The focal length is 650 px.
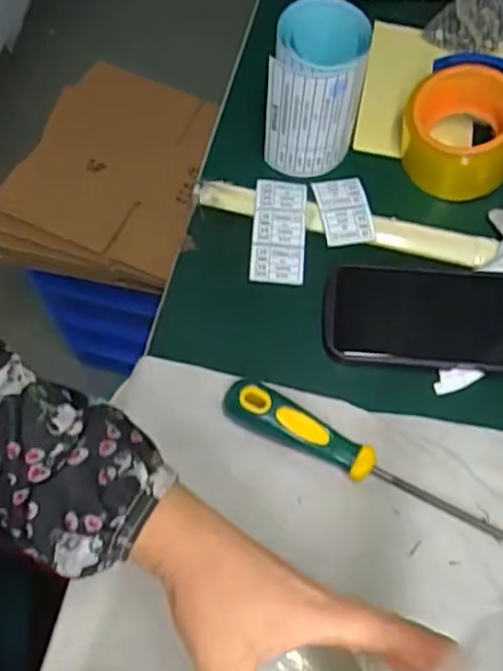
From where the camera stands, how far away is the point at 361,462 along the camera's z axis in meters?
0.421

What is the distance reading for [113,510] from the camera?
11.13 inches

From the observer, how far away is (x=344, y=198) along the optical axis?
532 millimetres

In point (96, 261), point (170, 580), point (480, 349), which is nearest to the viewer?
point (170, 580)

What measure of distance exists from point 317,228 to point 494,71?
0.602 feet

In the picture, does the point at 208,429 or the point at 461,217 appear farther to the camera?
the point at 461,217

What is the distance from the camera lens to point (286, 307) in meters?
0.490

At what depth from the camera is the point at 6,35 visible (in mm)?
1473

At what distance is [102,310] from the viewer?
38.75 inches

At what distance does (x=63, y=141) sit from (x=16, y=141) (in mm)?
635

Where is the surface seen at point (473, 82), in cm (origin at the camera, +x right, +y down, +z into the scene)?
(17.4, -19.8, 51.6)

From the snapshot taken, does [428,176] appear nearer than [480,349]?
No

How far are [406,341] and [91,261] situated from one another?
0.485 m

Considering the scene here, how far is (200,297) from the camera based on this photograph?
1.649 ft

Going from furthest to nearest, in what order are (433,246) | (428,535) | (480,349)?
(433,246), (480,349), (428,535)

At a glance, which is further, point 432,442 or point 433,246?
point 433,246

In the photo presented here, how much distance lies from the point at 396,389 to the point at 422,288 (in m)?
0.082

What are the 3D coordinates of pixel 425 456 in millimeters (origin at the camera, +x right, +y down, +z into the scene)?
(120, 84, 434)

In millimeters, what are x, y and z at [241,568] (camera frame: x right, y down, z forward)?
(-4, 104, 283)

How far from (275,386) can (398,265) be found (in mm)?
140

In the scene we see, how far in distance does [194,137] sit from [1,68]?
2.924 feet

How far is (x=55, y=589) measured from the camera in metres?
0.396

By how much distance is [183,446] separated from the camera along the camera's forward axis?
1.425 ft
